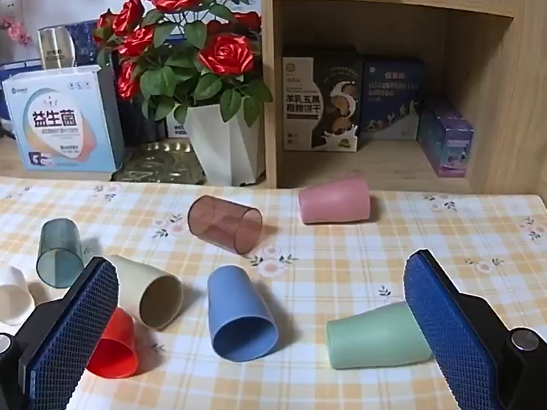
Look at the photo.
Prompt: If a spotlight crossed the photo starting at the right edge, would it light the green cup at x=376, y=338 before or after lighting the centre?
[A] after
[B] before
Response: B

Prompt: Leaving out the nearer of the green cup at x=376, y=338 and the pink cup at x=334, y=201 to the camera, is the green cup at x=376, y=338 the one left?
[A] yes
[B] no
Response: B

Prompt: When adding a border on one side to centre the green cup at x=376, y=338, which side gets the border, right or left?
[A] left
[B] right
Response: B

